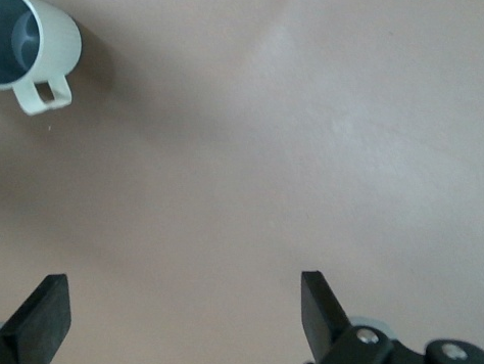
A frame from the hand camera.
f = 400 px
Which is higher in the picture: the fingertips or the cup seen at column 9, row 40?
The cup seen at column 9, row 40.

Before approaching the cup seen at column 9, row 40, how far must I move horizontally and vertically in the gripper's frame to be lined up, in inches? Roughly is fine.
Left 7 in, up 5 in.

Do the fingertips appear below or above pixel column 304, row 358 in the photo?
Above.

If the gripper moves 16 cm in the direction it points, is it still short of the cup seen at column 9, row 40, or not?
Yes.

